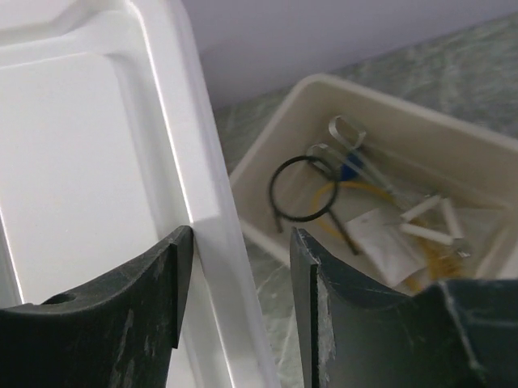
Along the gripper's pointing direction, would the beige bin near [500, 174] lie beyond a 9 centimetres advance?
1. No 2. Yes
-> 2
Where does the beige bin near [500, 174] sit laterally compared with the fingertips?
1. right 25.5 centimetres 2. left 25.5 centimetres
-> 1
